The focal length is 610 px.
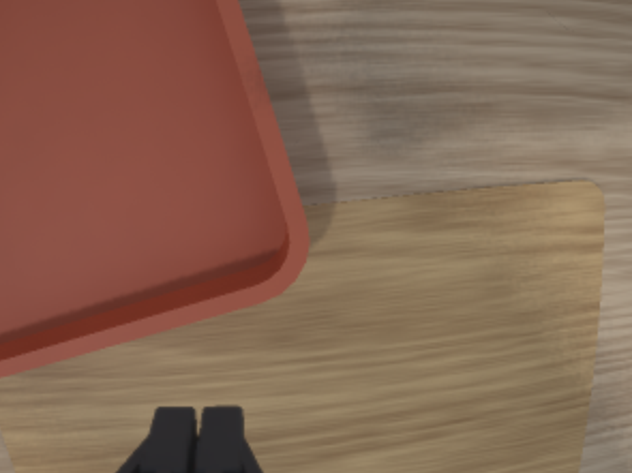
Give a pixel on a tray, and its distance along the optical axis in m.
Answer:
(20, 148), 0.200 m

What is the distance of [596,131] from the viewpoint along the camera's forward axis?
22.3 cm

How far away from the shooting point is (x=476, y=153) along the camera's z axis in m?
0.221

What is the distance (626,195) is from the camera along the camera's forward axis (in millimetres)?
230

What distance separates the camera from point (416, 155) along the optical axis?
21.9 centimetres

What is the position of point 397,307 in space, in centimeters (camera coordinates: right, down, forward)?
(3.1, 2.7, 23.1)

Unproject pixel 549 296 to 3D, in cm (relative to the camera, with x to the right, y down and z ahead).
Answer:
(9.6, 2.3, 23.6)

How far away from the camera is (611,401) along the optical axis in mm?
253

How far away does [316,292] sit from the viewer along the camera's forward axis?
0.742 feet

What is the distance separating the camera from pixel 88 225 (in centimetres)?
20.9

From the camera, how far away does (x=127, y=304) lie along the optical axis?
21.7cm
